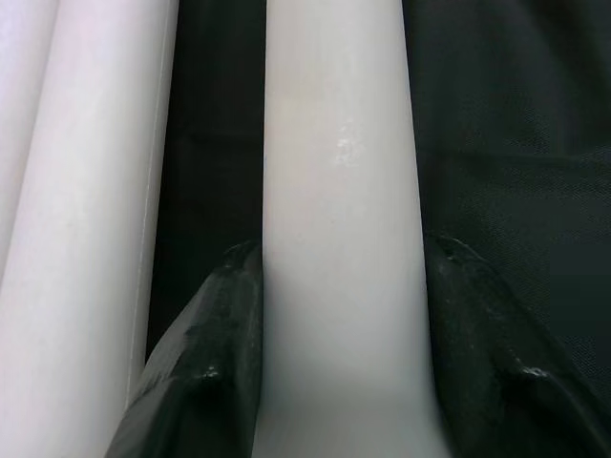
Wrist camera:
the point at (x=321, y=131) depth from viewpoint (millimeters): 87
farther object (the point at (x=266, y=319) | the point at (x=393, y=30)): point at (x=393, y=30)
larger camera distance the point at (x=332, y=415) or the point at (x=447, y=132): point at (x=447, y=132)
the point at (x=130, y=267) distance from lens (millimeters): 100
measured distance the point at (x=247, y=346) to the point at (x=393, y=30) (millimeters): 84
